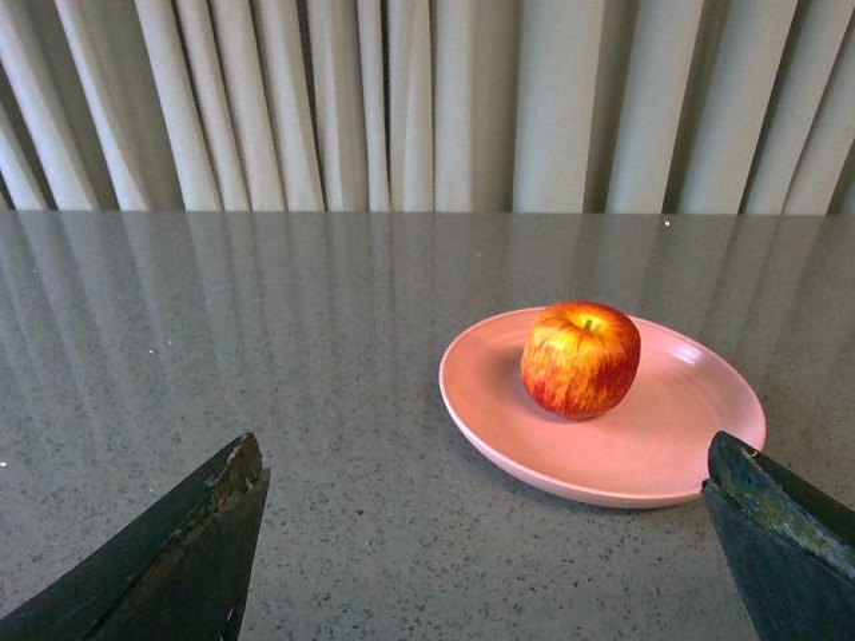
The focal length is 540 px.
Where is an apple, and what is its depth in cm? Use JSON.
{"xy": [580, 359], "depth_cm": 30.2}
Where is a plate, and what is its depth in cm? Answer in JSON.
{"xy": [669, 453], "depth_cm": 31.3}
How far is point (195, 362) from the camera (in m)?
0.397
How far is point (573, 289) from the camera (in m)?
0.519
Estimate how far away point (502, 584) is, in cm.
24.1
